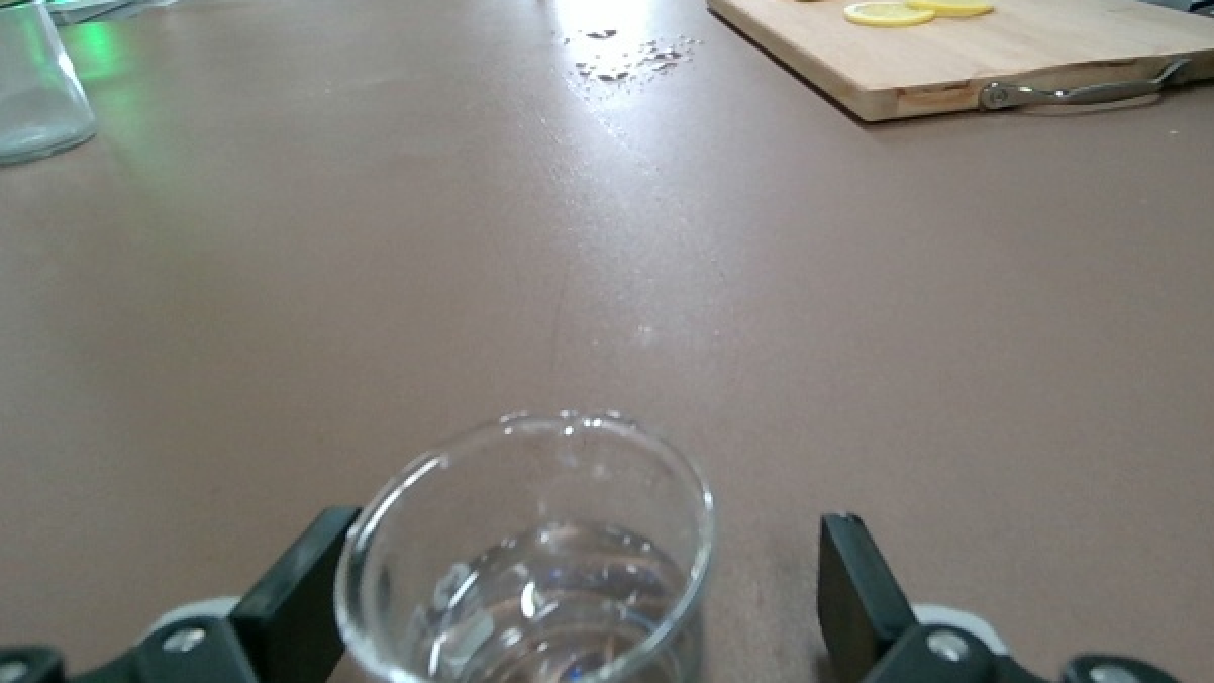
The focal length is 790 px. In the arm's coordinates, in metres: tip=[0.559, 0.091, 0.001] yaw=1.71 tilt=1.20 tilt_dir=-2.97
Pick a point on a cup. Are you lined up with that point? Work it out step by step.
Cup: at (530, 584)
Spot straight below the gripper: (601, 535)
Gap right in the image ≈ -0.015 m
Gap up in the image ≈ -0.010 m
Image right, in the arm's axes = (cos(yaw), sin(yaw)) = (cos(1.71), sin(1.71)) = (-0.139, 0.990)
Image up, in the arm's axes = (-sin(yaw), cos(yaw)) = (-0.990, -0.139)
Move = gap right · image right + gap up · image up = -0.015 · (-0.139, 0.990) + (-0.010) · (-0.990, -0.139) = (0.012, -0.013) m
Target = tip + move = (0.559, 0.091) + (0.012, -0.013) = (0.571, 0.078) m
Length of the move = √(0.012² + (-0.013)²) = 0.018 m
Lined up (within 0.02 m)? 0.018 < 0.02, so yes
